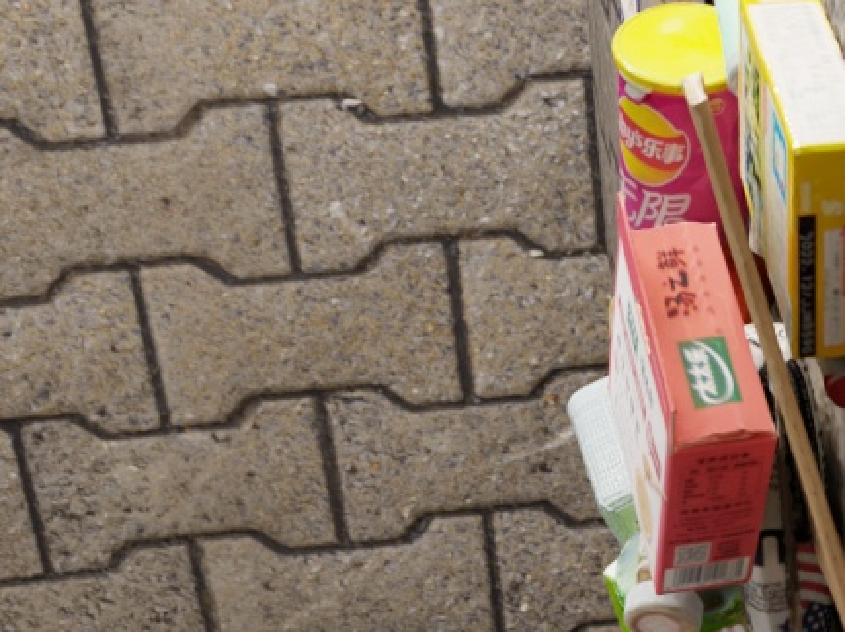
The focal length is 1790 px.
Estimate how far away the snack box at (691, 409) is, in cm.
71.9
